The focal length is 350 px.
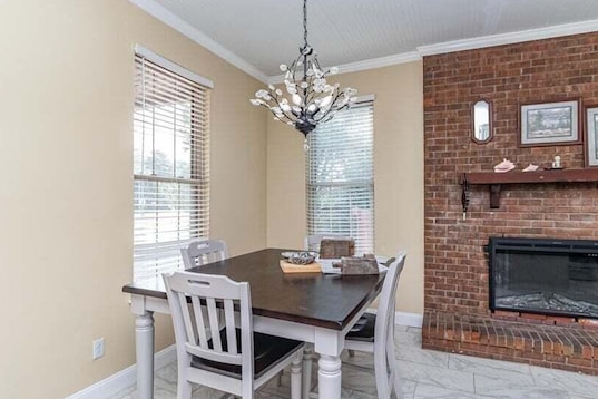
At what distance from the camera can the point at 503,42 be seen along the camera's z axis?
3.23 metres

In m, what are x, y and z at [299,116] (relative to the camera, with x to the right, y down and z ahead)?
(0.00, -0.49, 2.08)

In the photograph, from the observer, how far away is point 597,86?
2.96m

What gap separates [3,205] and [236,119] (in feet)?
7.41

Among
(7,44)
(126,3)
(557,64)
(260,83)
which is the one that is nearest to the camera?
(7,44)

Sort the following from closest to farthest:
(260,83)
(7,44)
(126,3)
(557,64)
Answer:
(7,44) → (126,3) → (557,64) → (260,83)

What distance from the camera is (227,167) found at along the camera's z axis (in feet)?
11.8

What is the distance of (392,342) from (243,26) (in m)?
2.78

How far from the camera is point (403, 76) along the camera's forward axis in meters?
3.66

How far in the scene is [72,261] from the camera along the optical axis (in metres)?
2.15

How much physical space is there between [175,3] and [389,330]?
9.16 ft

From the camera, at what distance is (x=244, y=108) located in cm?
387

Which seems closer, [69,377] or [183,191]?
[69,377]

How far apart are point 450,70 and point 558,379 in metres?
2.78

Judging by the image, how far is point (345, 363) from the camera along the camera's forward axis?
2663 mm

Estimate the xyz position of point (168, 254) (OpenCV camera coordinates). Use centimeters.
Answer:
(-107, 46, 289)

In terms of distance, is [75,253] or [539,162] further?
[539,162]

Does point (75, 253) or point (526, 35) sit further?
point (526, 35)

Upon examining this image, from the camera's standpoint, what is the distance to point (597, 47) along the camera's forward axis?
2963 mm

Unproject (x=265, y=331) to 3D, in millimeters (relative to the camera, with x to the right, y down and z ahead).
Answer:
(-146, 580, 1524)

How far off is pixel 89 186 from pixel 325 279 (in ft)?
5.27

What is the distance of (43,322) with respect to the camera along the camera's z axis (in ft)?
6.55

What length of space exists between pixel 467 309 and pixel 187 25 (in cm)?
361
